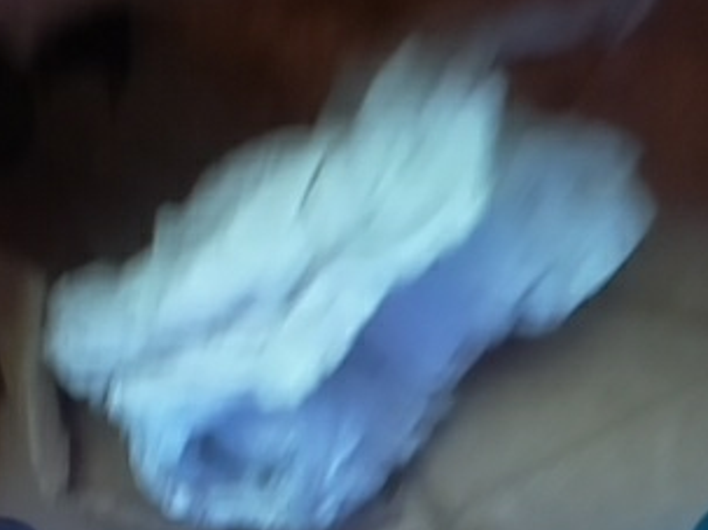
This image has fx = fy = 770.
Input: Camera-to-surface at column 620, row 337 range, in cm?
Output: In camera coordinates, the surface at column 620, row 337 has a depth of 11.6 centimeters.
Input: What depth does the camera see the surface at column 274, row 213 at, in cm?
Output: From where the picture was taken, the surface at column 274, row 213 is about 6.0 centimeters away.
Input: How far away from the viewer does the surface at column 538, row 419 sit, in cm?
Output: Measured from the camera, the surface at column 538, row 419 is 10.9 centimeters away.
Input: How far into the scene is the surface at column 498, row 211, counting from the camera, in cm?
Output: Seen from the camera, the surface at column 498, row 211 lies at a depth of 7.6 centimeters.
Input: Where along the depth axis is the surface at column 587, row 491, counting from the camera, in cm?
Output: The surface at column 587, row 491 is at a depth of 10.5 centimeters.
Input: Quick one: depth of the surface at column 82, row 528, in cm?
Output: The surface at column 82, row 528 has a depth from the camera of 10.0 centimeters.
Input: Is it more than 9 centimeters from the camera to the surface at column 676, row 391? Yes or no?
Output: Yes.
